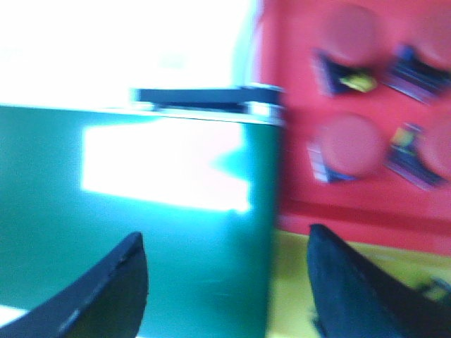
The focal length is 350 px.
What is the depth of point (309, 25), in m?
0.30
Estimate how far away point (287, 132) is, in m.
0.30
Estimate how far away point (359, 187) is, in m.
0.28
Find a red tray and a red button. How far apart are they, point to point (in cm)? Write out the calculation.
Red tray: at (381, 209), depth ≈ 27.8 cm
Red button: at (353, 144), depth ≈ 21.3 cm
Gap in the image plane ≈ 6.7 cm
Depth gap = 27.8 − 21.3 = 6.5 cm
Distance = √(gap in the image plane² + depth gap²) = √(6.7² + 6.5²) = 9.3 cm
